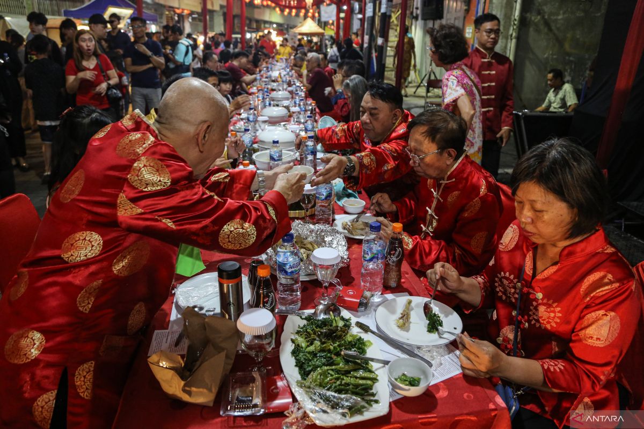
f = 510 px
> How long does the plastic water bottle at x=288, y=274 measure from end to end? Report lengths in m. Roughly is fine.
0.2 m
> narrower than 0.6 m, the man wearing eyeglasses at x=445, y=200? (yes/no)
yes
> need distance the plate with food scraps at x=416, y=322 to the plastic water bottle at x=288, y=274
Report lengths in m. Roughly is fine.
0.4 m
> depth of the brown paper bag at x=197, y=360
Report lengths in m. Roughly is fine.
1.2 m
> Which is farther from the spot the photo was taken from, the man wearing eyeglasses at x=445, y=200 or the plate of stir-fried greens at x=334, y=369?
the man wearing eyeglasses
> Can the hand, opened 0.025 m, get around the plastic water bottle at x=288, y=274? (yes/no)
no
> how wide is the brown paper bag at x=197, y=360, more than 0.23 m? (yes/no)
no
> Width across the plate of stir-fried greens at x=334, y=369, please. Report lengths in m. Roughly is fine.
0.3 m
